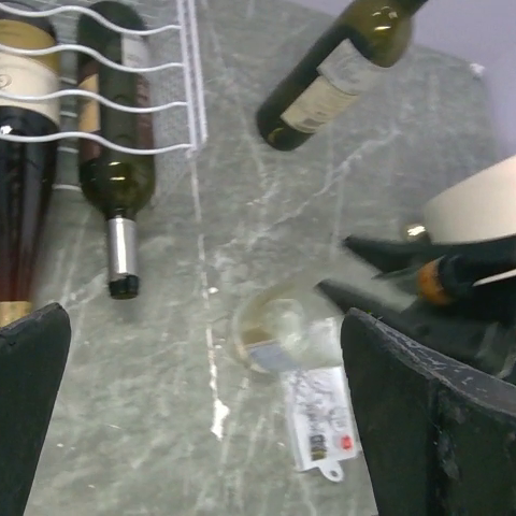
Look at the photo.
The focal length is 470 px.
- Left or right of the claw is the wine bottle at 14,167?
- Left.
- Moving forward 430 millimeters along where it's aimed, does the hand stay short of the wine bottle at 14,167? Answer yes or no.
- No.
